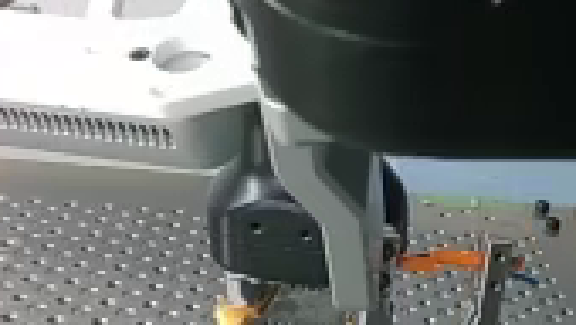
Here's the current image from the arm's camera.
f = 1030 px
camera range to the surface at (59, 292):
533 millimetres
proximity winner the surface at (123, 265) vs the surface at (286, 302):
The surface at (286, 302)
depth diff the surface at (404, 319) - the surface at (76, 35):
244 millimetres
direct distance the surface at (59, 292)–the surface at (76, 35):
273 millimetres
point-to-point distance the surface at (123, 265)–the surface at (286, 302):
203 millimetres
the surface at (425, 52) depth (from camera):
83 millimetres
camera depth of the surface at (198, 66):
272 millimetres
